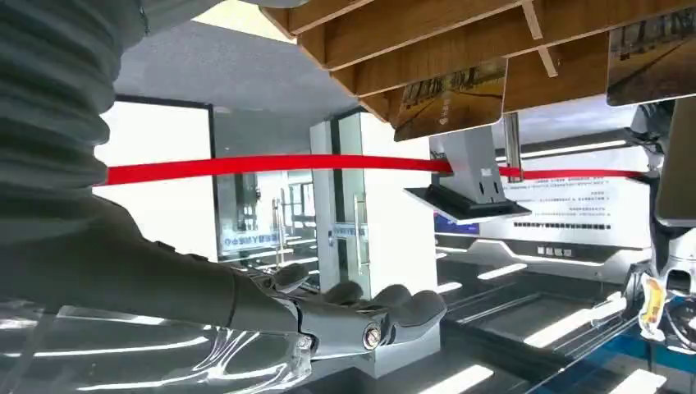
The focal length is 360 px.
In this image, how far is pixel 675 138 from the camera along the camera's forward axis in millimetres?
164

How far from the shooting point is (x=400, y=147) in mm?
3831

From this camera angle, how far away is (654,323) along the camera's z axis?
167.3 centimetres

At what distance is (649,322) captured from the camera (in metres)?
1.681

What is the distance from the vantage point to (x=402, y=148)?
151.60 inches
